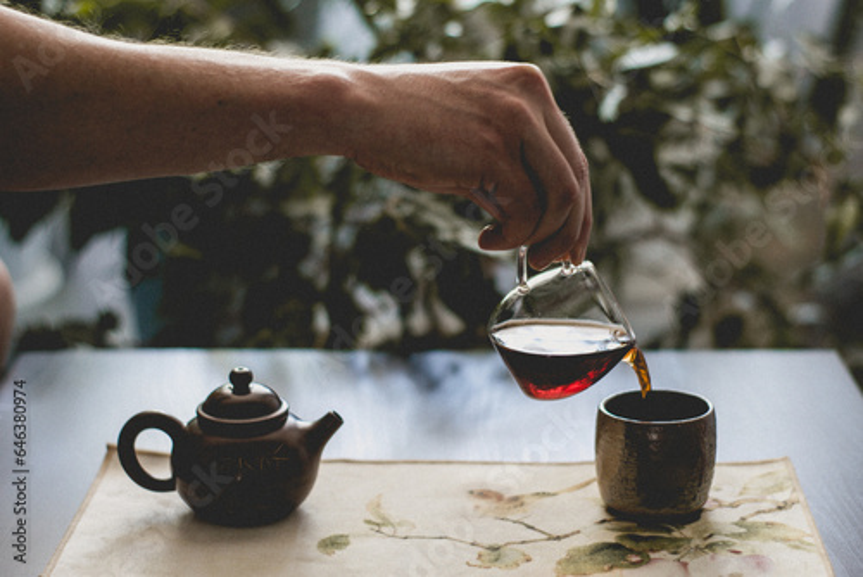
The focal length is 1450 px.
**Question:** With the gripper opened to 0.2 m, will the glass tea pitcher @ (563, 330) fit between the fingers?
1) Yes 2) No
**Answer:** 1

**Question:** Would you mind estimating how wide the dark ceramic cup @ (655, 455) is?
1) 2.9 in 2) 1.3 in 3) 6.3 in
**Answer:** 1

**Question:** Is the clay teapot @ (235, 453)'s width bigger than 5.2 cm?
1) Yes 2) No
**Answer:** 1

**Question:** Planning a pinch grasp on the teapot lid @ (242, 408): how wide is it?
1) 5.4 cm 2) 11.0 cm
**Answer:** 1

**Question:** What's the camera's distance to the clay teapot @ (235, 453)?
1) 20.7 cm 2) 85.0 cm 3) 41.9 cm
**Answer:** 2

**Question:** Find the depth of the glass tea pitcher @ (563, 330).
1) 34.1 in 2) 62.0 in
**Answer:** 1

